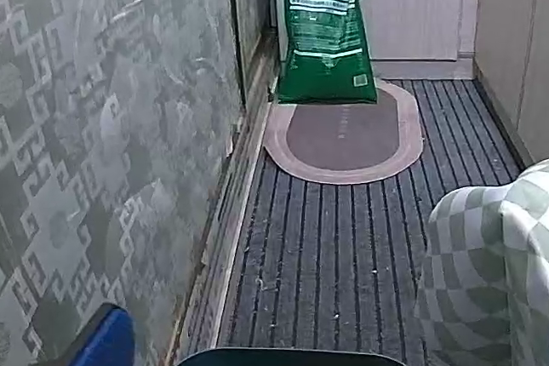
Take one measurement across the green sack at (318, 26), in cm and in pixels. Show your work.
Real size: about 21.1 cm
Endpoints: (285, 25), (364, 28)
Size in the image = sqrt((364 - 285)^2 + (28 - 25)^2) = 79 px
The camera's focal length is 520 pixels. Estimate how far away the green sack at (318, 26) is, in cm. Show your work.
Distance from the camera = focal length * real size / size in the image = 520 * 21.1 / 79 = 138.9 cm
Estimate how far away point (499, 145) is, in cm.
123.8
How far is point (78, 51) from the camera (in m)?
0.376
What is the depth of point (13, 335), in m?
0.273
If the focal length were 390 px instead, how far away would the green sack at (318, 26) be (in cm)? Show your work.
Distance from the camera = focal length * real size / size in the image = 390 * 21.1 / 79 = 104.2 cm
